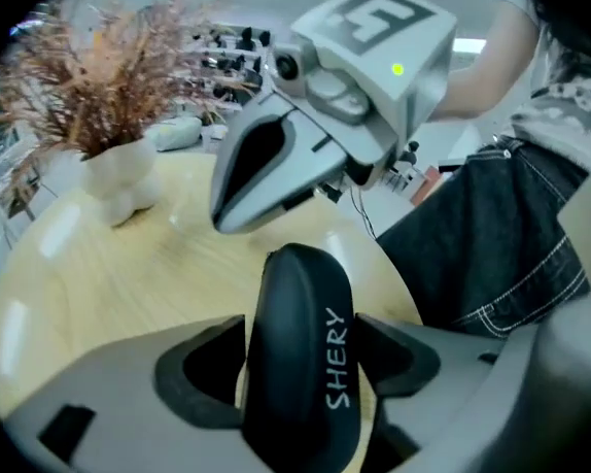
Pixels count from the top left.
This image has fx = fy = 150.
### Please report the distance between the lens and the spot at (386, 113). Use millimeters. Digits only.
64

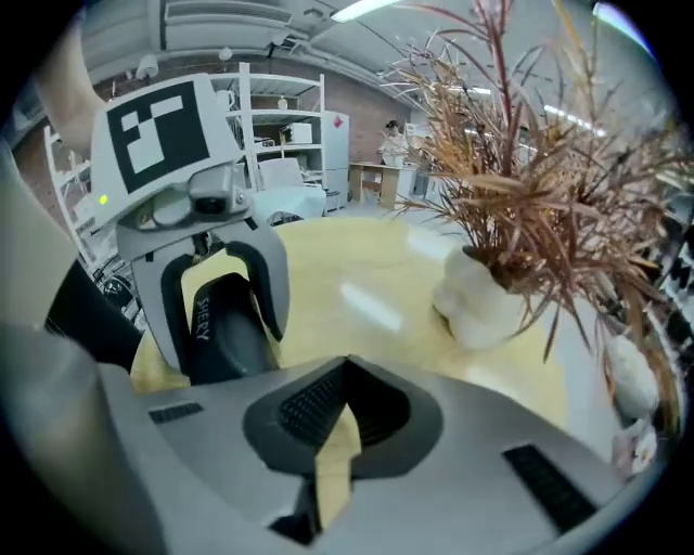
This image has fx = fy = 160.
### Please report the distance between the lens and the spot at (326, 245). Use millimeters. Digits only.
302

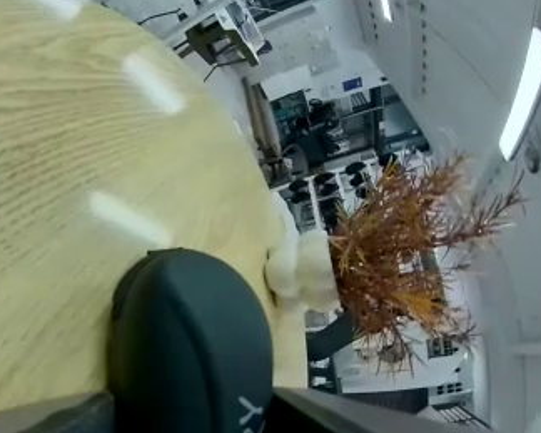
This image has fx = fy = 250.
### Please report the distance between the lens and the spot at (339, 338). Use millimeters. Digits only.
1660

